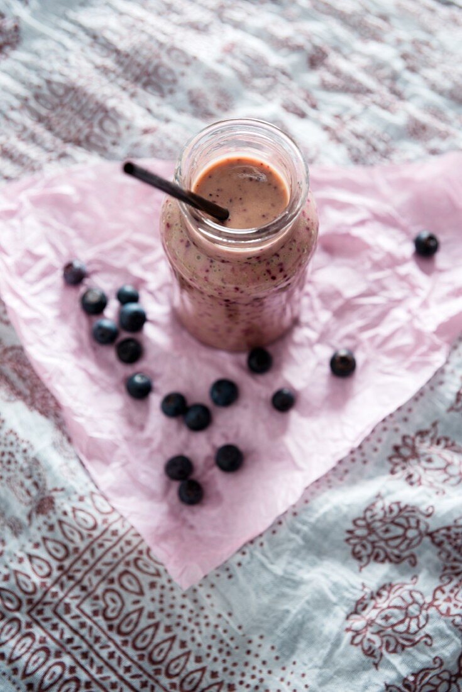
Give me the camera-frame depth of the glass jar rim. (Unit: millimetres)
It's 416 millimeters away.

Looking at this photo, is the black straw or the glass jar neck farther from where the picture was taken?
It would be the glass jar neck.

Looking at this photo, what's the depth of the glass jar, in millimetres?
I'd say 439 millimeters.

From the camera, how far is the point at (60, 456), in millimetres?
Around 510 millimeters.

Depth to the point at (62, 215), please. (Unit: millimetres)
That's 539 millimeters.

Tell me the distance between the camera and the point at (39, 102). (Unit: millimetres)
554 millimeters.

